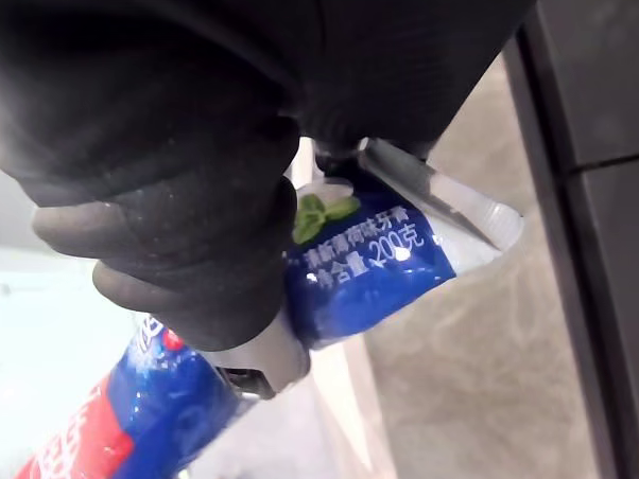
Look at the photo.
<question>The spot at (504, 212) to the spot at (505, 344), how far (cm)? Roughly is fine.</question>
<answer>It comes to 16 cm.</answer>
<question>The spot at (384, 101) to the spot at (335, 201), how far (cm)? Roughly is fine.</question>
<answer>It comes to 3 cm.</answer>
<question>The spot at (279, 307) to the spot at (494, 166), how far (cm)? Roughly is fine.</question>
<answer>It comes to 19 cm.</answer>
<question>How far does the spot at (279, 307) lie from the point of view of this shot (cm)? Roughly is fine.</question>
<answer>Somewhere near 7 cm.</answer>
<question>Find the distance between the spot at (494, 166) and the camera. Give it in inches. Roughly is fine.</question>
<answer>8 in or so.</answer>
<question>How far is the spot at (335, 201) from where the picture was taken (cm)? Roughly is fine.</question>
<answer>9 cm or so.</answer>
